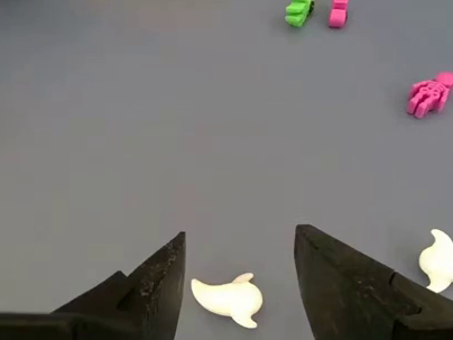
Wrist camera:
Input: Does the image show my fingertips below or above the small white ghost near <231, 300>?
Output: above
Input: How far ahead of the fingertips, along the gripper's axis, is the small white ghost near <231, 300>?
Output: 26 millimeters
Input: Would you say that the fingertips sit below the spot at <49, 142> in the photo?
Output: yes
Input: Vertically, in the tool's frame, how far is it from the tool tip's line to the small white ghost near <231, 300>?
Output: 41 millimeters down
